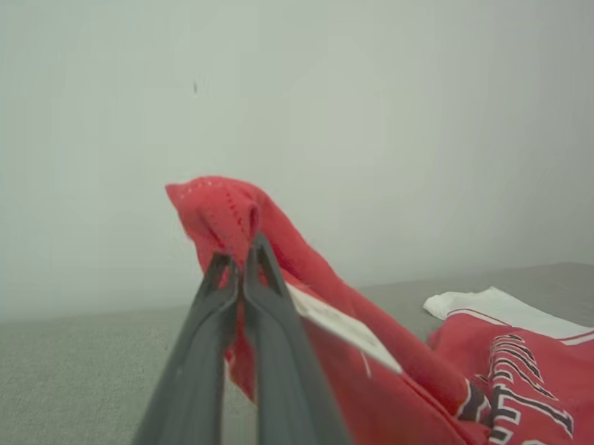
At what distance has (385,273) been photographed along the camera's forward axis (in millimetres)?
684

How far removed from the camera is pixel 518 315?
16.70 inches

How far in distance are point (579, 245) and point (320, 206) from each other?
631 millimetres

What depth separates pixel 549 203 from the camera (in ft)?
2.53

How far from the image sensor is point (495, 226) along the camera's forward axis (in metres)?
0.74

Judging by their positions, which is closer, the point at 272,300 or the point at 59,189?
the point at 272,300

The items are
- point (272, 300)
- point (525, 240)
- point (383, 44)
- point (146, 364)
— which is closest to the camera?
point (272, 300)

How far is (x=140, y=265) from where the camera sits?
20.48 inches

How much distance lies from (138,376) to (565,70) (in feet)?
2.78

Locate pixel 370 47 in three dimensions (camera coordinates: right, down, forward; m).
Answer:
(0.110, -0.267, 0.554)

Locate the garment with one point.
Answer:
[221,212]

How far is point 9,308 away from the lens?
465 millimetres

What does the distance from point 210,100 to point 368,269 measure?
0.41 m

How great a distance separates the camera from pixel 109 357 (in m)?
0.29

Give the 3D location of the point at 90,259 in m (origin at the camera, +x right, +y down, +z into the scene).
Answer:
(-0.319, 0.057, 0.491)

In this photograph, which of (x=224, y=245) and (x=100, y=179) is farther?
(x=100, y=179)

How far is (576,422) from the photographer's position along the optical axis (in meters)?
0.24

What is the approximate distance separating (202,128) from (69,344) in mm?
337
